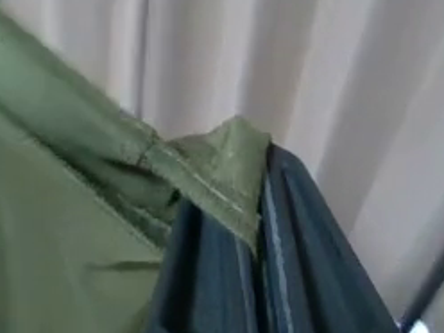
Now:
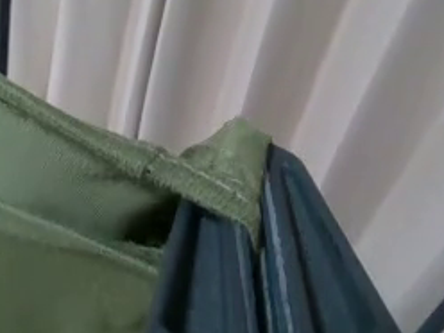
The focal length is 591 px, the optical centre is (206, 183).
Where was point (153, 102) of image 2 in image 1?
[150, 83]
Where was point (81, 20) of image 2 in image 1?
[69, 13]
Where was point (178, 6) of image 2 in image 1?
out of view
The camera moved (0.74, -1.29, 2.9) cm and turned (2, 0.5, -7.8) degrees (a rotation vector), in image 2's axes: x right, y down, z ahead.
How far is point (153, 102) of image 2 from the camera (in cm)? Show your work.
Same point in image 1: (150, 83)
Lens distortion: small
Without the rotation = (150, 83) rotated by (-2, -0.5, 7.8) degrees = (158, 97)
Shift in x = 158 - 153 = 5 px, too small to triangulate
Depth by eye ≈ 104.4 cm
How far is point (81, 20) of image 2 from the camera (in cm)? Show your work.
Same point in image 1: (69, 13)
Lens distortion: small
Without the rotation = (69, 13) rotated by (-2, -0.5, 7.8) degrees = (88, 18)
Shift in x = 88 - 81 = 7 px, too small to triangulate
Depth by eye ≈ 102.6 cm
